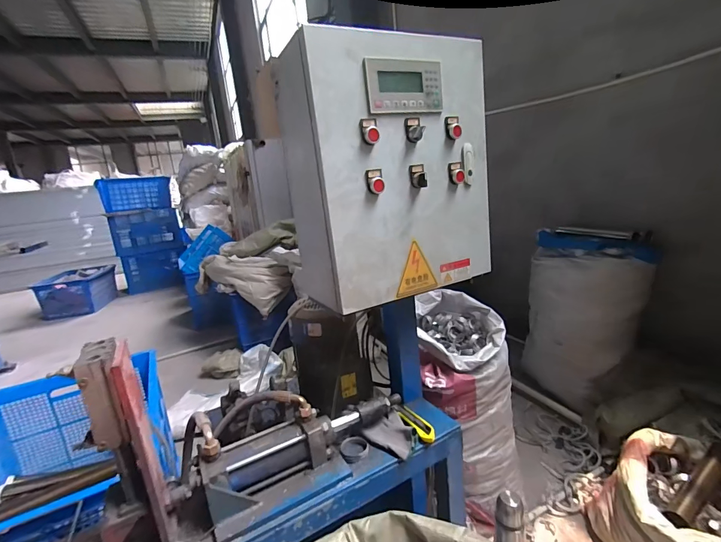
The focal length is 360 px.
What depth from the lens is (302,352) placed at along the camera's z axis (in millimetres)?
1006

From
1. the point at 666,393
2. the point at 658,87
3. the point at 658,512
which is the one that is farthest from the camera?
the point at 658,87

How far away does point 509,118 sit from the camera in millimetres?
1842

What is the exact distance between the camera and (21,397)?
1332mm

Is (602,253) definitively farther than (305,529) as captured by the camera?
Yes

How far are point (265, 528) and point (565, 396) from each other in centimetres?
148.4

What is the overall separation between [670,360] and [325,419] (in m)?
1.434

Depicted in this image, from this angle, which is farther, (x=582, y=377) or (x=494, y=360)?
(x=582, y=377)

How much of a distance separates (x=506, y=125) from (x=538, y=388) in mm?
1328

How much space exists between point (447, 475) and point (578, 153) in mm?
1544

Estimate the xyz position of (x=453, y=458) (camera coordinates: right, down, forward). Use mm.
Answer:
(212, 430, 834)

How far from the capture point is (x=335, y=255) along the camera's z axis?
0.675 metres

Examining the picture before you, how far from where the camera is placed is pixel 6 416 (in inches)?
50.94

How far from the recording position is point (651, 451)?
1033 millimetres

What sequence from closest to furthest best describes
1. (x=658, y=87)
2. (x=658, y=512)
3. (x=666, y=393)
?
1. (x=658, y=512)
2. (x=666, y=393)
3. (x=658, y=87)

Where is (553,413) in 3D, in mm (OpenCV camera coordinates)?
(858, 632, 1619)

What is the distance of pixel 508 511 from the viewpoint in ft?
2.933

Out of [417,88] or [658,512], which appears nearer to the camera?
[417,88]

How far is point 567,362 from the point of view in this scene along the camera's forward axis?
1624 millimetres

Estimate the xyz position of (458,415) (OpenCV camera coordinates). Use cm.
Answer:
(29.5, 43.5, 109.6)

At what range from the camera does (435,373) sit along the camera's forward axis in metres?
1.092

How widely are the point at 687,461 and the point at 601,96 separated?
1.400 m

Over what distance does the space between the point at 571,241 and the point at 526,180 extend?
43.8 cm
